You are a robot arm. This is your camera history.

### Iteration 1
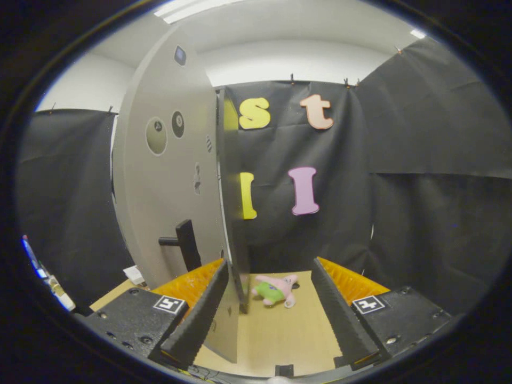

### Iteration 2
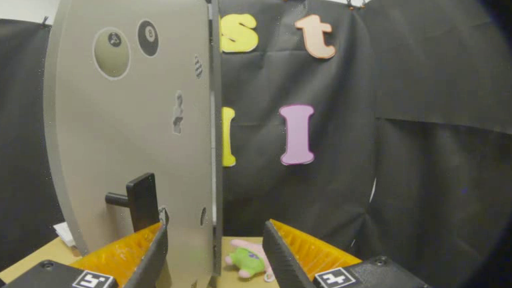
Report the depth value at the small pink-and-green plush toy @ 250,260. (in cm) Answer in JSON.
{"value_cm": 63.9}
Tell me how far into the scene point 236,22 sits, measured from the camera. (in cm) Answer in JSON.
{"value_cm": 91.8}
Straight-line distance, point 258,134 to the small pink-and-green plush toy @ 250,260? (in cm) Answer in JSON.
{"value_cm": 62.2}
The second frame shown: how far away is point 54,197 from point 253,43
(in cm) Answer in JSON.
{"value_cm": 148.9}
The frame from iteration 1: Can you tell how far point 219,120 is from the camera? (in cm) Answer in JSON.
{"value_cm": 44.4}
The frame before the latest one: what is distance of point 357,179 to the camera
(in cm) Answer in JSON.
{"value_cm": 88.3}
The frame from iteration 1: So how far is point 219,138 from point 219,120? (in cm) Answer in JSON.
{"value_cm": 6.4}
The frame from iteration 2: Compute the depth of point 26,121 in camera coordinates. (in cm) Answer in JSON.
{"value_cm": 63.7}
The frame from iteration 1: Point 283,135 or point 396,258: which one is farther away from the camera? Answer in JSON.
{"value": "point 283,135"}
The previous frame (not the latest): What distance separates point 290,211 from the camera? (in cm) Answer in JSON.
{"value_cm": 98.8}
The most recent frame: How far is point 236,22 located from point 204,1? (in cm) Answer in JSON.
{"value_cm": 63.2}
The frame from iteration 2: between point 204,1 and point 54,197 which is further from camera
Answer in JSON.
{"value": "point 54,197"}
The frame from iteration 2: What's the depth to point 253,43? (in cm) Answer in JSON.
{"value_cm": 93.6}
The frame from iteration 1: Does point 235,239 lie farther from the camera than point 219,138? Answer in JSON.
{"value": true}
